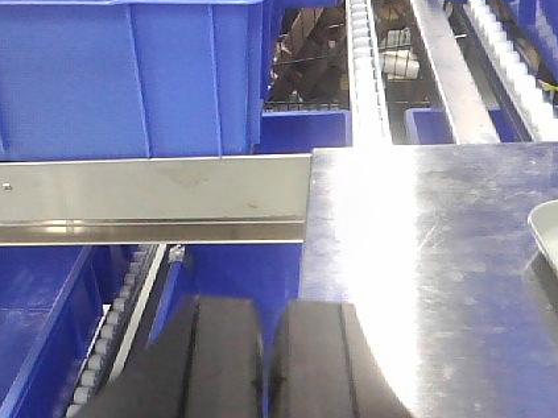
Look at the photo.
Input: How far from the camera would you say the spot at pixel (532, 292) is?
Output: Somewhere near 362 millimeters.
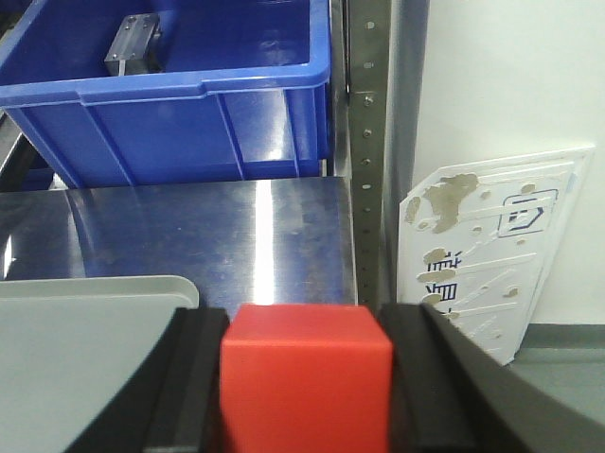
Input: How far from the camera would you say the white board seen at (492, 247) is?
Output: Somewhere near 902 millimeters.
